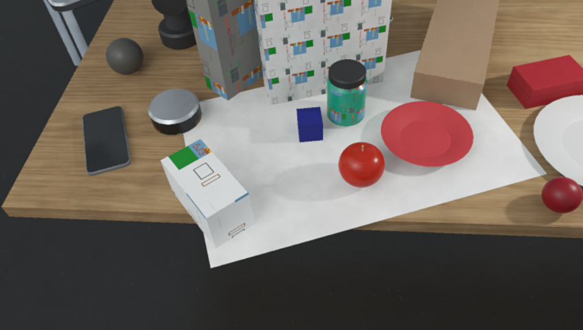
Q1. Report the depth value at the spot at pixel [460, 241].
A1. 138.5 cm

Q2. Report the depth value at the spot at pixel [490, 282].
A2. 130.2 cm

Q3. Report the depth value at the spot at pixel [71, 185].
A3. 78.3 cm

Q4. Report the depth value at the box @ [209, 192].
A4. 66.4 cm

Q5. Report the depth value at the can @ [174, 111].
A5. 82.6 cm

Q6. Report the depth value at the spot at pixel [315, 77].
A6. 85.1 cm

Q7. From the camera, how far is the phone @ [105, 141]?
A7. 83.0 cm

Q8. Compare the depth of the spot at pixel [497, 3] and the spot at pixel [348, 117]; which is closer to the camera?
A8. the spot at pixel [348, 117]

